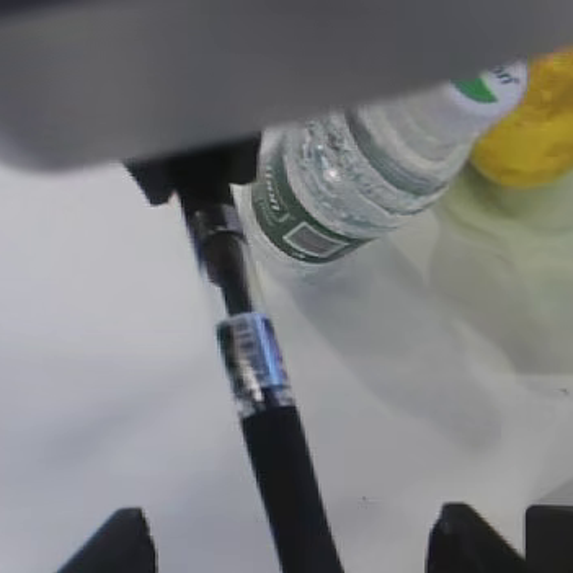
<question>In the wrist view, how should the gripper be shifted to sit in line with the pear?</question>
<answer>right 12 centimeters and up 1 centimeter</answer>
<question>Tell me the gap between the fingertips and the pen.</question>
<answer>4 centimeters</answer>
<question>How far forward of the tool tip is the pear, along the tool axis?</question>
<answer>29 centimeters</answer>
